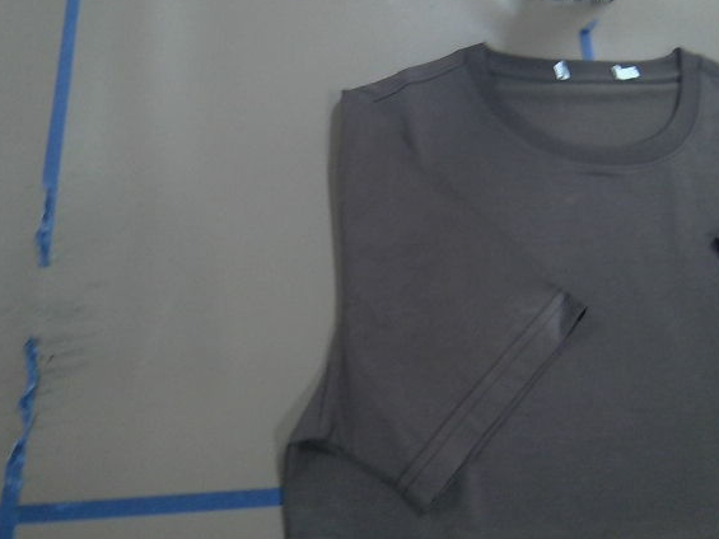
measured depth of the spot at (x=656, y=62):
19in.
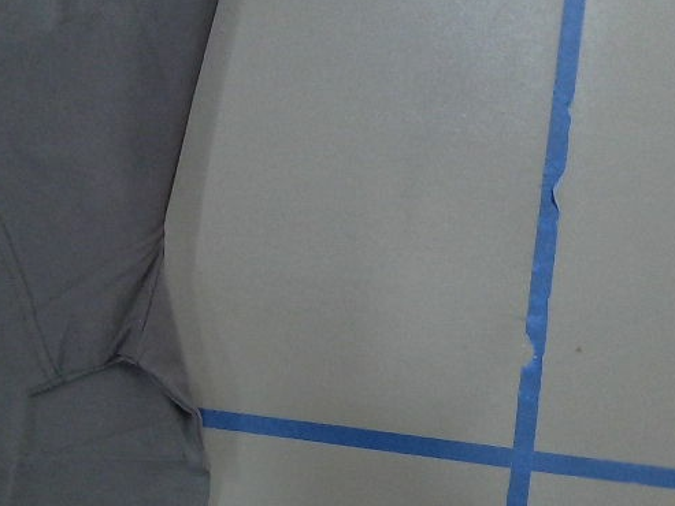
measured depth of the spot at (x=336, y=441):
12in.
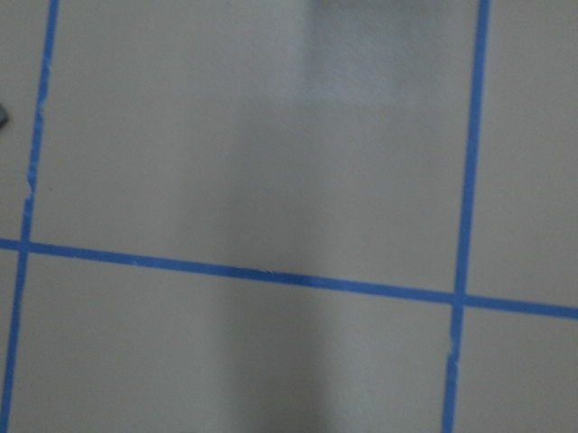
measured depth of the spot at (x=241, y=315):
15in.
